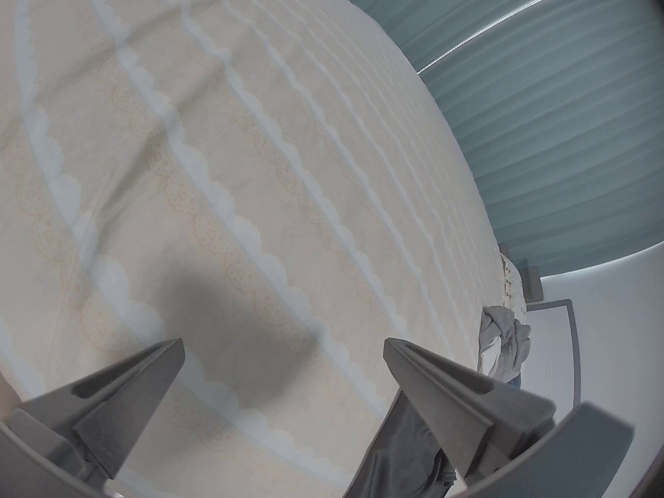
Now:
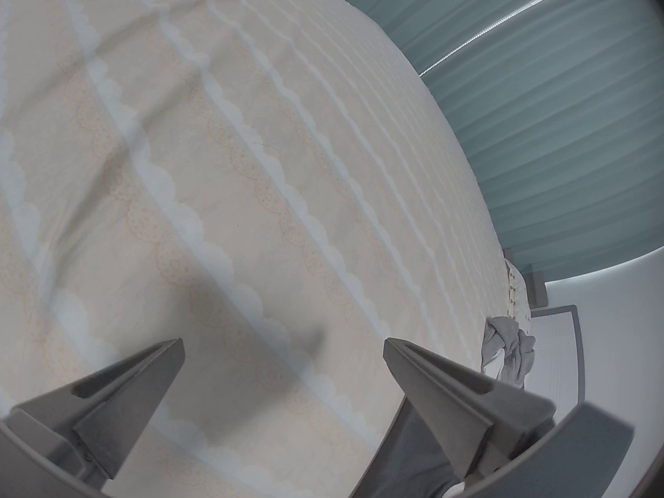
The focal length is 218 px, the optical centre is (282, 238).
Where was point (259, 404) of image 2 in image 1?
[285, 366]
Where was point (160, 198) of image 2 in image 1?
[195, 175]
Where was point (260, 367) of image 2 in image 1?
[285, 330]
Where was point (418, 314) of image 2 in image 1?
[419, 293]
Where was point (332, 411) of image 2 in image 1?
[347, 377]
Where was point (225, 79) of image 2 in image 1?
[245, 72]
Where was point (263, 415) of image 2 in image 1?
[288, 377]
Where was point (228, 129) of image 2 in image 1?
[251, 117]
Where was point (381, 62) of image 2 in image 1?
[381, 59]
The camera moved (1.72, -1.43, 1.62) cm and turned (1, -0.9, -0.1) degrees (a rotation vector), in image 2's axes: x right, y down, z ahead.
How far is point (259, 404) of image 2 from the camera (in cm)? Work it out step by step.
Same point in image 1: (285, 366)
Lens distortion: too large to triangulate
Depth by eye ~ 11.0 cm
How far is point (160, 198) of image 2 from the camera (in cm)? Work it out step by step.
Same point in image 1: (195, 175)
Lens distortion: too large to triangulate
Depth by eye ~ 11.2 cm
